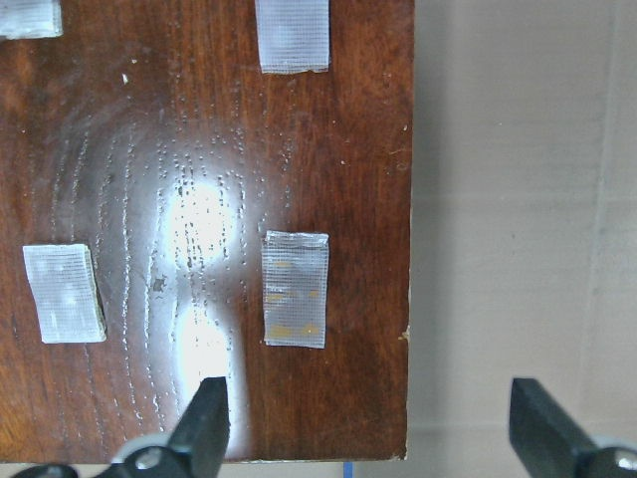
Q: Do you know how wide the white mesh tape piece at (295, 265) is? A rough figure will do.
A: Something like 3cm.
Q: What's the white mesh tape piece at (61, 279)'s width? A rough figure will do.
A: Probably around 3cm.
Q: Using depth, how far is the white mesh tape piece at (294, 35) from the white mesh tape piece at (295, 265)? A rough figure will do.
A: Roughly 11cm in a straight line.
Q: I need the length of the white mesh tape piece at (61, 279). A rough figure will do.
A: Best guess, 5cm.
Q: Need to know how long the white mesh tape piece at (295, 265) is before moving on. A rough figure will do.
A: About 6cm.
